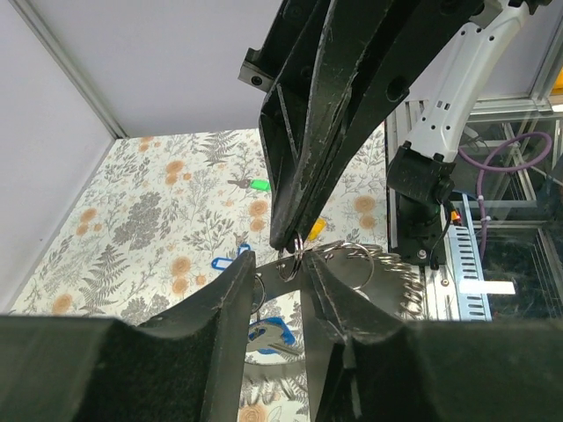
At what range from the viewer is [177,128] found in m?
0.93

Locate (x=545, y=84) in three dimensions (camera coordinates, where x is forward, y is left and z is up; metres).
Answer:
(0.667, -0.518, 0.258)

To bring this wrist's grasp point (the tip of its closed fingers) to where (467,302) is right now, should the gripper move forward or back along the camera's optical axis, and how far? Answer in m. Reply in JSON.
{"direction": "forward", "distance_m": 0.332}

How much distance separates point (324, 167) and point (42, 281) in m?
0.75

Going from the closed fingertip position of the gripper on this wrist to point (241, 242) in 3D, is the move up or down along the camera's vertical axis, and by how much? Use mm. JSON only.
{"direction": "down", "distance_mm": 31}

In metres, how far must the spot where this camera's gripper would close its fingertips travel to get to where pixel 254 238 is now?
0.48

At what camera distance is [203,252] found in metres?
0.64

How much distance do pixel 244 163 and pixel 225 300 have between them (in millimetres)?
689

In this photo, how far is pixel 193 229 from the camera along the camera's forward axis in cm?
67.6

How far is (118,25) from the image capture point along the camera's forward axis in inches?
28.43

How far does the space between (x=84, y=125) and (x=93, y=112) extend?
1.94 inches

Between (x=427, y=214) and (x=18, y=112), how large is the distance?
2.712ft

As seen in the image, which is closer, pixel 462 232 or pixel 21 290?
pixel 462 232

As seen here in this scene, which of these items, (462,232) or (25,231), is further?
(25,231)

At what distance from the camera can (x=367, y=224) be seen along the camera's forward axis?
598 millimetres

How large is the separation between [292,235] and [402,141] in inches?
24.40

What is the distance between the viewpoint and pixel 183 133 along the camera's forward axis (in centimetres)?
94.0

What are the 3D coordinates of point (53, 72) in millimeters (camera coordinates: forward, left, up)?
(783, 534, 332)

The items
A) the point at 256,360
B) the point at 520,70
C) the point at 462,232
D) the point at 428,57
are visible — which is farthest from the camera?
the point at 520,70

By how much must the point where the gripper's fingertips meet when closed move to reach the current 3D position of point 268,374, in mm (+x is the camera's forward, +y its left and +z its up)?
(333, 17, -206)

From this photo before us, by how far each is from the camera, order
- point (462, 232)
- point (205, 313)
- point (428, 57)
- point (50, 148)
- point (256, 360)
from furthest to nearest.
point (50, 148) > point (462, 232) > point (256, 360) > point (428, 57) > point (205, 313)

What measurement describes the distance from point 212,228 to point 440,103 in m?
0.44

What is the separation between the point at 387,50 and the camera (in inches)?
4.99

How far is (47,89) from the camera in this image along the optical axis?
771 millimetres

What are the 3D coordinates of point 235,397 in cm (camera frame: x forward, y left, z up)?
(9.0, 1.3, -4.9)

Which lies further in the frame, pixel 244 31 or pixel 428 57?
pixel 244 31

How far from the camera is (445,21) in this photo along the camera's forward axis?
122mm
